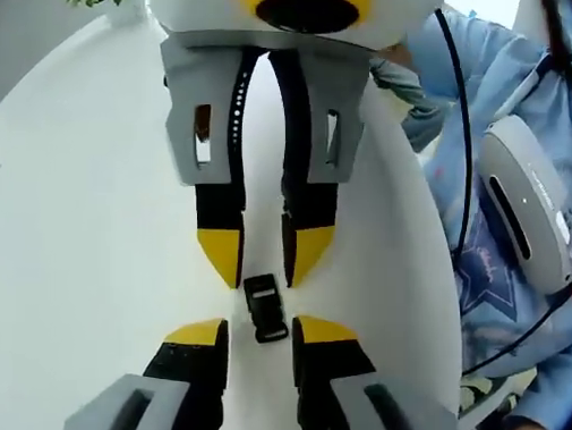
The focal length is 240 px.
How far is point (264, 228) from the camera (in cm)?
16.5
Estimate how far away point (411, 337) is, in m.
0.119
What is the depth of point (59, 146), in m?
0.227
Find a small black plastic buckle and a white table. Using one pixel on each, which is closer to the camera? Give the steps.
Small black plastic buckle: at (265, 309), depth ≈ 13.0 cm
White table: at (50, 264), depth ≈ 15.1 cm
Comparison: 13.0 < 15.1
Closer: small black plastic buckle
